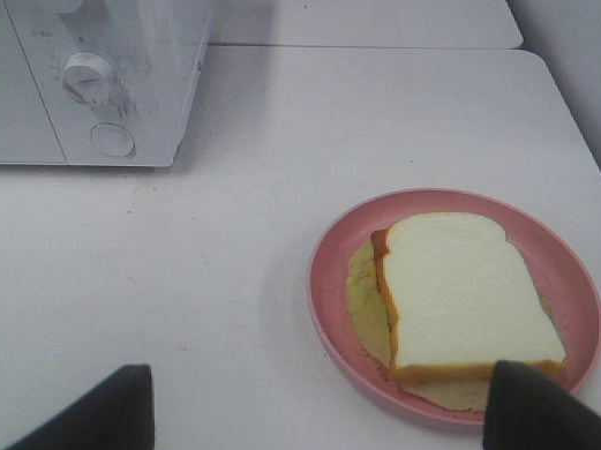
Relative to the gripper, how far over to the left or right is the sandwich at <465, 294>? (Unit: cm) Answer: Right 10.3 cm.
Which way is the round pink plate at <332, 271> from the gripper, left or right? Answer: Right.
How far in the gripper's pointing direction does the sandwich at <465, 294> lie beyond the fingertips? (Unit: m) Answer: 0.250 m.
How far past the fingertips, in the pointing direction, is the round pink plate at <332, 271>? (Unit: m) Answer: 0.307 m.
